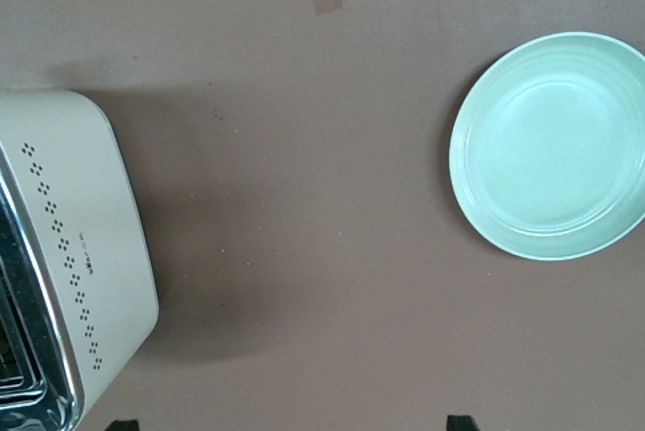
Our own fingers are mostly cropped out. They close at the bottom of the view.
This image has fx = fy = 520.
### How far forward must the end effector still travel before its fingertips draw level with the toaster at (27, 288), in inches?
That'd be 6 in.

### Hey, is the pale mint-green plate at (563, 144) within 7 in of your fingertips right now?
no

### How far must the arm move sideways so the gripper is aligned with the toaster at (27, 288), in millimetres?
181 mm left, more or less.

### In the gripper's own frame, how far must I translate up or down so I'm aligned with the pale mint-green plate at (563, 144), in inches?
You'd move 5 in up.

